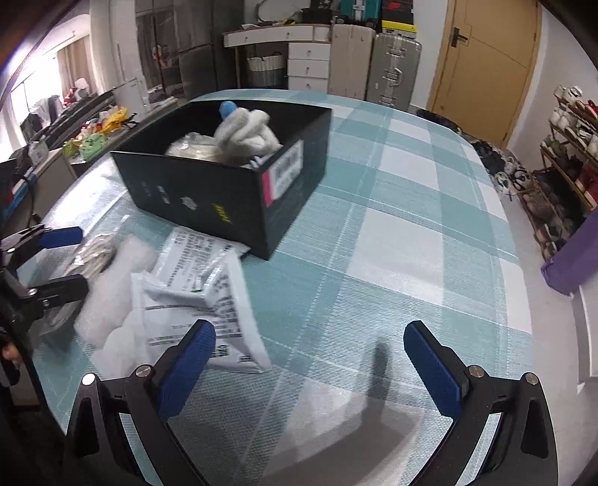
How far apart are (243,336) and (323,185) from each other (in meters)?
0.157

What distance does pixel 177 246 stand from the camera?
0.151 metres

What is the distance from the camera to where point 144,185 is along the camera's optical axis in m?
0.150

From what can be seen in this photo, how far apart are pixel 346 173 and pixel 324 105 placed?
10.08 inches

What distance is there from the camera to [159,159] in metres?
0.119

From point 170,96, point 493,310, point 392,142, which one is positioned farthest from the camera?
point 170,96

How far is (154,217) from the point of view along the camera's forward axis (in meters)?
0.182

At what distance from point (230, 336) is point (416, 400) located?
117mm

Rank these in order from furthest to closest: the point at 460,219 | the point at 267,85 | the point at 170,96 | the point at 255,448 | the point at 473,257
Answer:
the point at 170,96
the point at 267,85
the point at 460,219
the point at 473,257
the point at 255,448

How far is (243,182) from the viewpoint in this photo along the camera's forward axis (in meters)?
0.112

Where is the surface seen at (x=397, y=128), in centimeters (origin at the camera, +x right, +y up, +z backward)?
(15.1, 22.8, -33.1)

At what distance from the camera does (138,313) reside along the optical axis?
0.115m

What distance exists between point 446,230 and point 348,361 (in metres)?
0.154

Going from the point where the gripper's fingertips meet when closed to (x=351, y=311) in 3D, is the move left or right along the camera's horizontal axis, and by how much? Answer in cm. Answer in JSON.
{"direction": "right", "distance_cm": 2.5}

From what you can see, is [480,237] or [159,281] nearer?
[159,281]

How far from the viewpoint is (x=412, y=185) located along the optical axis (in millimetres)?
227

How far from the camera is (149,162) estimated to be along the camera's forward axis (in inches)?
4.88

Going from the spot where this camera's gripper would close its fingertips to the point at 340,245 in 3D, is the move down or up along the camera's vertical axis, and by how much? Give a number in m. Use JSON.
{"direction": "up", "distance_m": 0.047}

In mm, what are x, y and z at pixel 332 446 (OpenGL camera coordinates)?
(12, -101, -93)

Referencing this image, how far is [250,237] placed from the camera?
14.6 centimetres

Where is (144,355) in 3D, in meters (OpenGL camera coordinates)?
(-0.108, -0.063, -0.111)

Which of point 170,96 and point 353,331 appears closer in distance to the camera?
point 353,331

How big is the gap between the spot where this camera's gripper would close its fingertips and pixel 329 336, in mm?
15

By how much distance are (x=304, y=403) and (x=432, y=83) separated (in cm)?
236.9

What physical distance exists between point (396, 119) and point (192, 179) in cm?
40.3

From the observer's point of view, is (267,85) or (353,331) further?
(267,85)

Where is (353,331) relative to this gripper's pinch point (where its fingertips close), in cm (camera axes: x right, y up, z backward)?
(2.5, -0.8, -0.5)
